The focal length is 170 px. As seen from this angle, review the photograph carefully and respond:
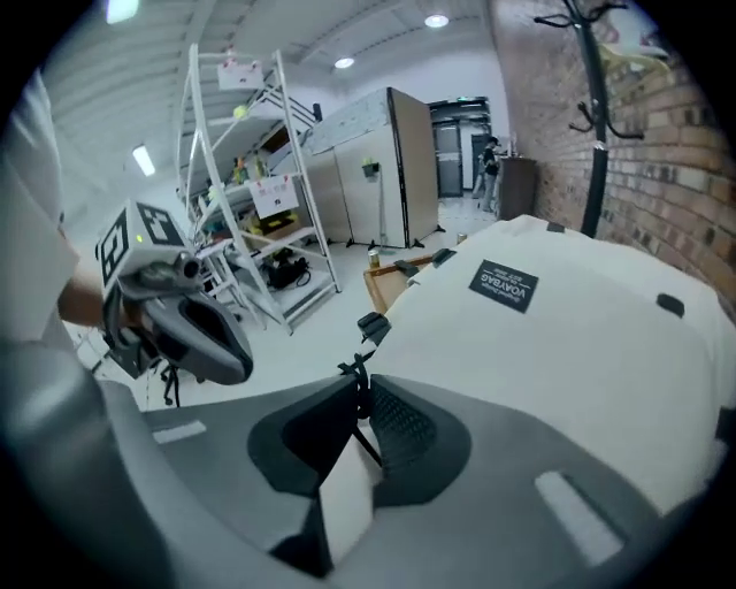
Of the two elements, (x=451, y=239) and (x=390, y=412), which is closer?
(x=390, y=412)

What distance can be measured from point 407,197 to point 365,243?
2.936ft

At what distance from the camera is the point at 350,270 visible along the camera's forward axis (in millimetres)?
1907

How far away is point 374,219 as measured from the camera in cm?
211.3

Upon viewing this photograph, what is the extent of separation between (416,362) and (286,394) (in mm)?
83

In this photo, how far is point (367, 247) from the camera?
7.806 ft

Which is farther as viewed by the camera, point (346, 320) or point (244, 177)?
point (346, 320)

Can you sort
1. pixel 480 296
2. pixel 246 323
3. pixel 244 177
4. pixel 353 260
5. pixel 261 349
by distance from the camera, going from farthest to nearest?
pixel 353 260, pixel 246 323, pixel 261 349, pixel 244 177, pixel 480 296

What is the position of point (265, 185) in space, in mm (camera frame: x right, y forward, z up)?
(-605, 844, 632)

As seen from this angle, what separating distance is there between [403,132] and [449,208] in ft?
8.69

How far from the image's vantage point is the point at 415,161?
1700 millimetres

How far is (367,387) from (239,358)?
10.8 cm

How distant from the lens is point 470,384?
85mm

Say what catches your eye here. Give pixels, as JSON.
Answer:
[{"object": "black zipper pull cord", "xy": [353, 366]}]

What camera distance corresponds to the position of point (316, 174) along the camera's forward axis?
88.62 inches

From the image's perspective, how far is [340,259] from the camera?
2207 mm

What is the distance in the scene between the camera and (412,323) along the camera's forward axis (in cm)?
13.0

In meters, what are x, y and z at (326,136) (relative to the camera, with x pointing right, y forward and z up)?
(-0.540, 1.779, 2.041)
